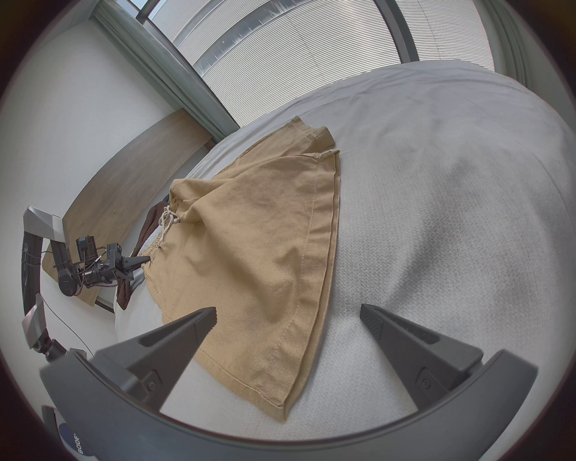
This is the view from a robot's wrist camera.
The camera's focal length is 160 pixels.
(1) Camera-to-point at 328,115 range (inches)? Roughly is fine. Say it as you would aloud.
Solution: eleven inches
(2) Next: depth of the point at 312,175 minus depth of the point at 412,278. In inches, please. Roughly is fine. Say it as you would aloud.
Solution: four inches
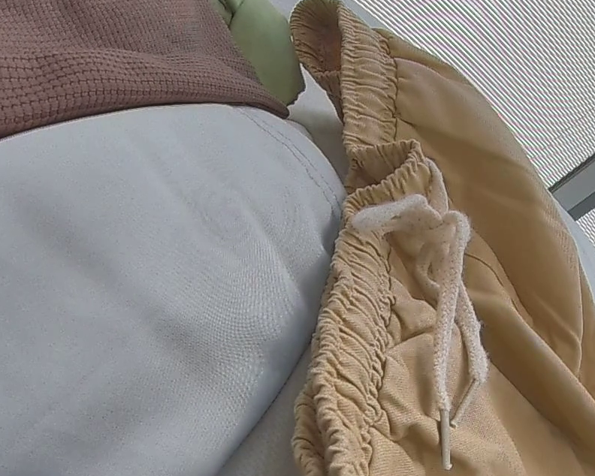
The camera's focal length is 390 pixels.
(3) Camera-to-point at 215,165 range (inches)? Roughly is fine. Say it as you would aloud.
Solution: five inches
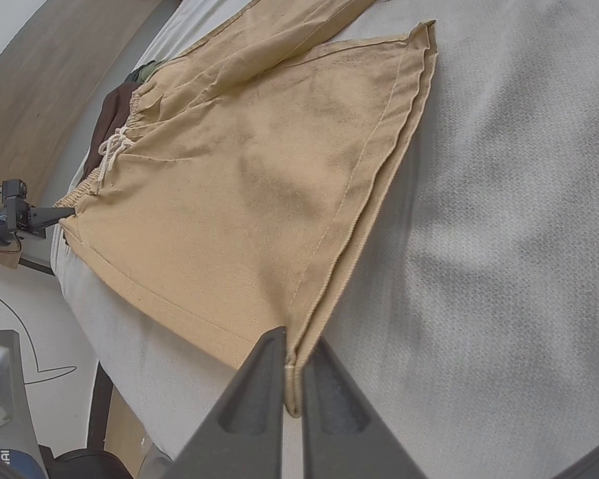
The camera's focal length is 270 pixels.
(4) Camera-to-point at 195,89 range (inches)? Roughly is fine. Say it as you would aloud.
Solution: eleven inches
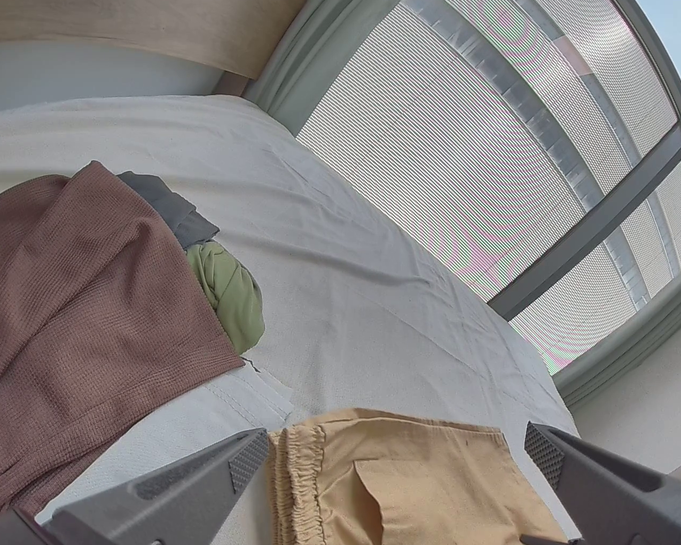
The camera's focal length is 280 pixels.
(5) Camera-to-point at 263,409 range (inches)? Roughly is fine. Say it as you would aloud.
Solution: nine inches
